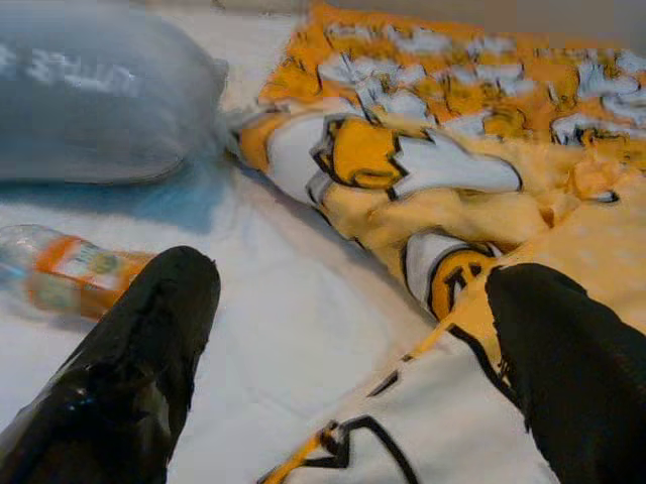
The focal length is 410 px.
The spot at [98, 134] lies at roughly 322 millimeters from the camera.
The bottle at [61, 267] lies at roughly 259 millimeters from the camera.
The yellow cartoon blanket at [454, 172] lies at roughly 327 millimeters from the camera.
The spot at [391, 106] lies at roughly 585 millimeters from the camera.
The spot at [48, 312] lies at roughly 289 millimeters from the camera.
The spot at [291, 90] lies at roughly 644 millimeters from the camera.
